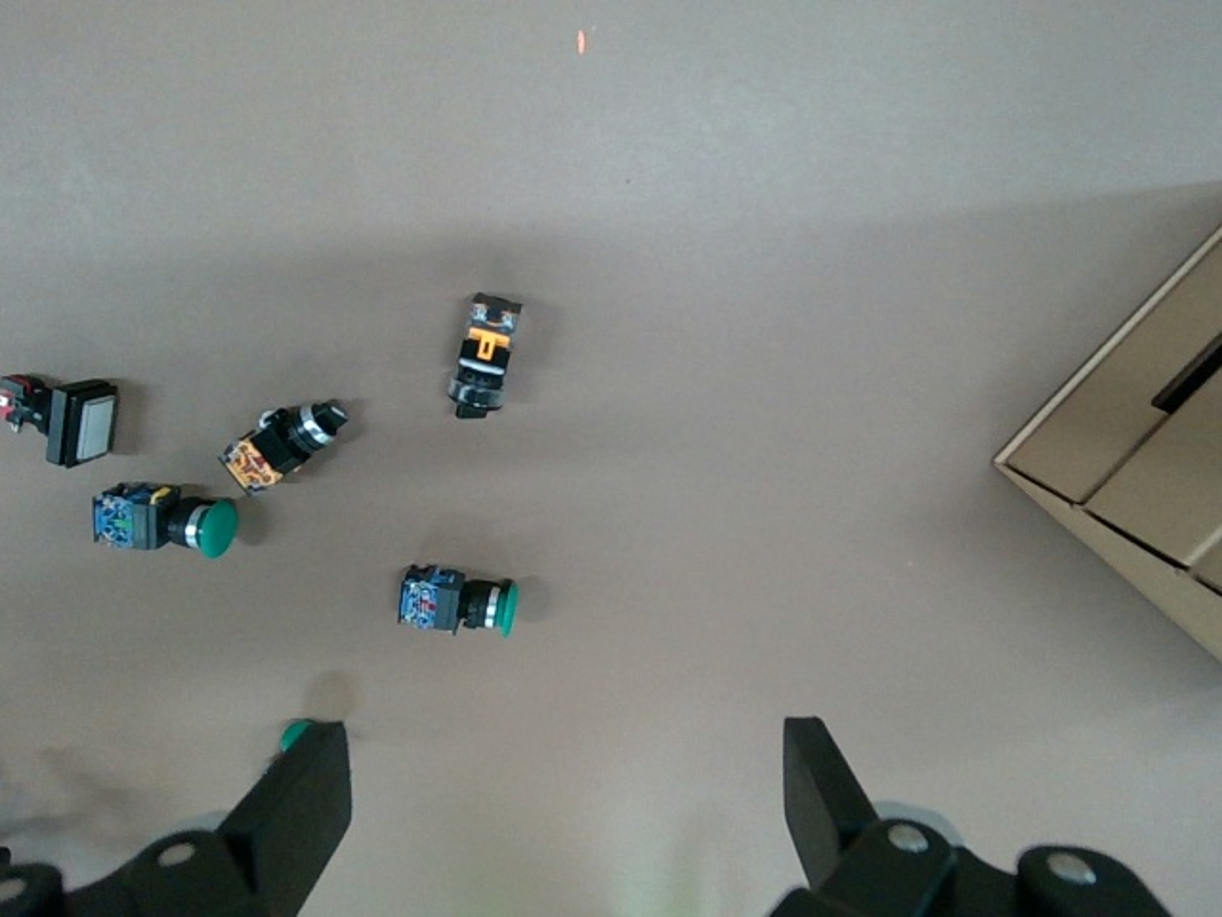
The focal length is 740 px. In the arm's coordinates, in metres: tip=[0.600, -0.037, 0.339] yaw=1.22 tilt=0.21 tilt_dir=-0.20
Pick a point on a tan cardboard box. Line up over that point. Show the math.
Tan cardboard box: pixel (1117, 457)
Where the gripper would land: (576, 389)
Error right in the image ~ 0.318 m
Error up in the image ~ -0.027 m
Image right, in the arm's axes = (cos(yaw), sin(yaw)) = (cos(1.22), sin(1.22)) = (0.344, 0.939)
Image up, in the arm's axes = (-sin(yaw), cos(yaw)) = (-0.939, 0.344)
Move = error right * image right + error up * image up = 0.318 * (0.344, 0.939) + (-0.027) * (-0.939, 0.344) = (0.135, 0.289) m
Target = tip + move = (0.600, -0.037) + (0.135, 0.289) = (0.735, 0.252) m
Length of the move = sqrt(0.135**2 + 0.289**2) = 0.319 m
Already lined up (within 0.02 m)? 0.319 >= 0.02, so no
